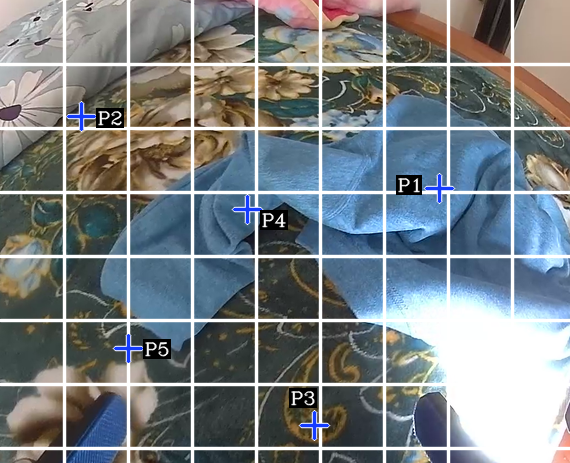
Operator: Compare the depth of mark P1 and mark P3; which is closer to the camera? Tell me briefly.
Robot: Mark P3 is closer to the camera.
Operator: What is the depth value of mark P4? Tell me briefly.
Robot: That's 0.238 meters.
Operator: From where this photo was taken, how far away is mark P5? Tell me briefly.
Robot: About 0.212 meters from the camera.
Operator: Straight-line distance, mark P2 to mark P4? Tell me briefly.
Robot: Looks like 0.314 meters.
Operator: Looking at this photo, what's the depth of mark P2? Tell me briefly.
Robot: Around 0.377 meters.
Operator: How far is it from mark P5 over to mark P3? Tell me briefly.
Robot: Around 0.140 meters.
